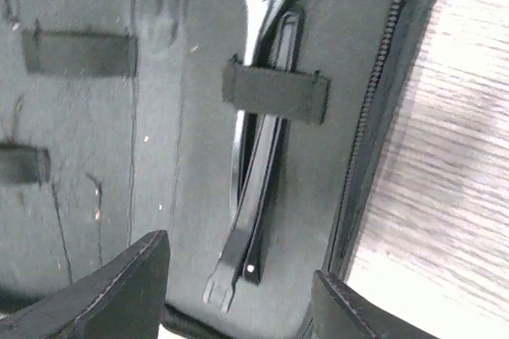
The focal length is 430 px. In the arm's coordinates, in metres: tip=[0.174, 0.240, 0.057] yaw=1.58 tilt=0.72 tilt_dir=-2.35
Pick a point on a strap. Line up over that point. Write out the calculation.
Strap: pixel (270, 91)
Where the gripper would land: (285, 238)
Offset right in the image: about -0.004 m
Offset up in the image: about 0.060 m
Image right, in the arm's axes = (cos(yaw), sin(yaw)) = (cos(1.58), sin(1.58)) = (-0.009, 1.000)
Image up, in the arm's axes = (-sin(yaw), cos(yaw)) = (-1.000, -0.009)
Move = offset right * image right + offset up * image up = -0.004 * (-0.009, 1.000) + 0.060 * (-1.000, -0.009) = (-0.060, -0.005) m
Goal = tip + move = (0.174, 0.240) + (-0.060, -0.005) = (0.114, 0.235) m
Distance to move = sqrt((-0.060)^2 + (-0.005)^2) = 0.060 m
Lined up before moving (within 0.02 m)? 0.060 >= 0.02, so no
